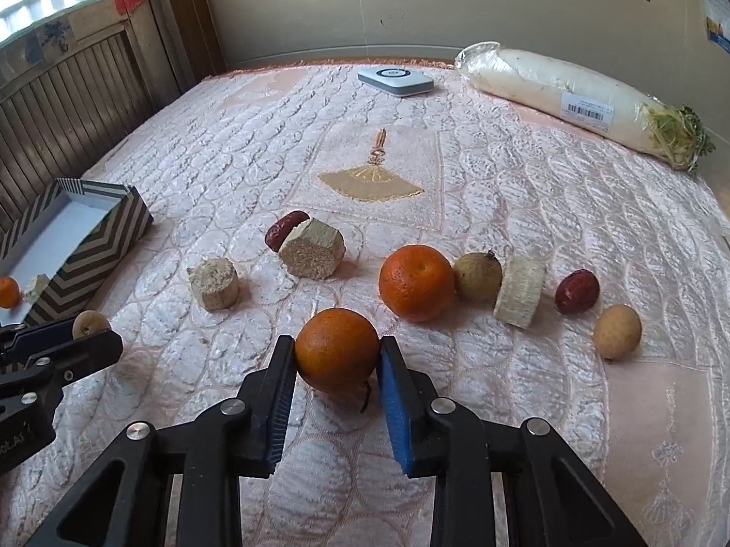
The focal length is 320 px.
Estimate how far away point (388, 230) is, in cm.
18.4
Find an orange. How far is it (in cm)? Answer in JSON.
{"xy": [415, 277], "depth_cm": 12.9}
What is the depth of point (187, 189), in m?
0.253
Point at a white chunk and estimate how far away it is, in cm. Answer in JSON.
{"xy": [312, 251], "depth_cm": 15.6}
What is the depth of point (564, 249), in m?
0.154
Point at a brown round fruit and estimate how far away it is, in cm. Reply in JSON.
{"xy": [579, 291], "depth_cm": 12.0}
